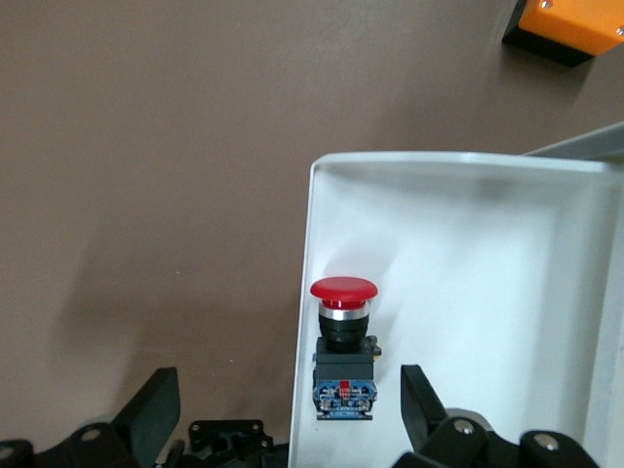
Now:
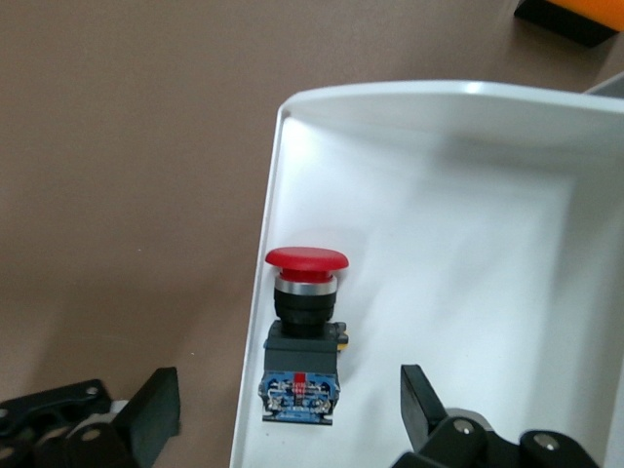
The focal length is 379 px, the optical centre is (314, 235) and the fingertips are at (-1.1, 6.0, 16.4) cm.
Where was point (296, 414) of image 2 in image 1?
[343, 413]
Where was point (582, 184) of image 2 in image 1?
[564, 211]
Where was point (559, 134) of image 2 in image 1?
[542, 179]
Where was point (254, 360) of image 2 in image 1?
[303, 369]
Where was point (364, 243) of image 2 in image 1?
[388, 270]
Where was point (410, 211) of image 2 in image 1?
[424, 239]
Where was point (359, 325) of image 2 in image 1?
[387, 336]
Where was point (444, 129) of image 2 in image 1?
[447, 176]
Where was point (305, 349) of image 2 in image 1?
[347, 361]
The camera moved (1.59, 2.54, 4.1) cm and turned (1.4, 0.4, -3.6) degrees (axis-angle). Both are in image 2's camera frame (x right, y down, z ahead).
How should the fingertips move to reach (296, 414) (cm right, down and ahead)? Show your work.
In image 1: (343, 413)
Lens distortion: small
Corrected for the turn = (343, 413) rotated by (-1.4, -0.4, 3.6) degrees = (329, 426)
Disparity in x = 329 - 296 = 33 px
Pixels from centre = 329 - 314 = 15 px
Depth = (focal length * move right - pixels from centre * move ahead) / disparity = (379 * 1.59 - 15 * 4.1) / 33 = (602.61 - 61.5) / 33 = 541.11 / 33 = 16.4 cm
Right of the camera = (x - centre x) * depth / focal length = (296 - 314) * 16.4 / 379 = -0.8 cm
Down from the camera = (y - centre y) * depth / focal length = (414 - 235) * 16.4 / 379 = 7.7 cm
From the fingertips = (right, down, depth) - fingertips = (-0.8, 7.7, 16.4) - (-1.1, 6.0, 16.4) = (0.3, 1.7, 0.0) cm
Would closing now pinch that exact spot? no
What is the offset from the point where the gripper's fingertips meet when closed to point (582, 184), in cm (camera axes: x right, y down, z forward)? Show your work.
In image 1: (564, 211)
Lens distortion: small
Corrected for the turn = (564, 211) rotated by (-1.4, -0.4, 3.6) degrees = (561, 236)
Disparity in y = 236 - 184 = 52 px
Pixels from centre = 236 - 235 = 1 px
Depth = (focal length * move down - pixels from centre * move ahead) / disparity = (379 * 2.54 - 1 * 4.1) / 52 = (962.66 - 4.1) / 52 = 958.56 / 52 = 18.4 cm
Right of the camera: about 13.2 cm
Down from the camera: about -2.5 cm
From the fingertips = (right, down, depth) - fingertips = (13.2, -2.5, 18.4) - (-1.1, 6.0, 16.4) = (14.3, -8.5, 2.0) cm
Would closing now pinch that exact spot? no
